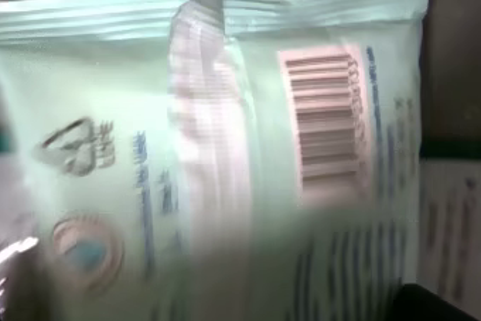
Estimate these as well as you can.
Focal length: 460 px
Query: If the camera pans left, will the barcode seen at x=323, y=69 drift toward the middle of the frame?
Result: no
Query: Which way would a fan aimed from the teal packet seen at x=215, y=142 at the barcode push the air, left or right as seen by the camera?
Result: right
Query: Suppose you tipped the photo onto its side so its top edge faced right. Which of the teal packet seen at x=215, y=142 or the barcode would sit nearer the right edge?
Result: the barcode
